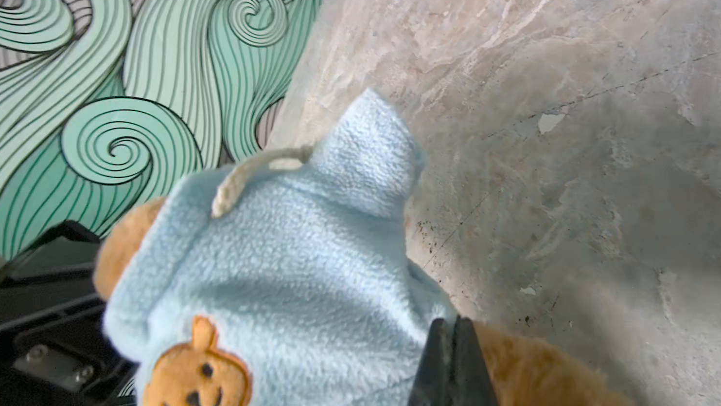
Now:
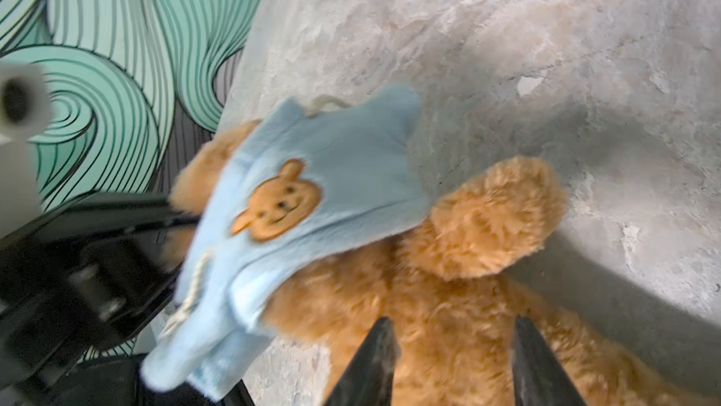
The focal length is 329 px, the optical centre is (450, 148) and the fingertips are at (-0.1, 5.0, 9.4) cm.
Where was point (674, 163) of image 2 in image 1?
[712, 201]
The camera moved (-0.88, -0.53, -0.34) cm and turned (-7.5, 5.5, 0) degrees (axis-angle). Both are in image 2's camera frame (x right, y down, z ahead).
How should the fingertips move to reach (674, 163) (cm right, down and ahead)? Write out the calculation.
In image 1: (712, 201)
Lens distortion: small, but non-square pixels can throw off triangulation
Depth ~ 18.8 cm
Right of the camera = (x - centre x) * depth / focal length = (674 - 450) * 18.8 / 329 = 12.8 cm
Down from the camera = (y - centre y) * depth / focal length = (163 - 148) * 18.8 / 329 = 0.9 cm
Offset = (right, down, depth) - fingertips = (12.8, 0.9, 18.8) - (-0.1, 5.0, 9.4) = (12.9, -4.1, 9.4) cm
Between the fingers? no
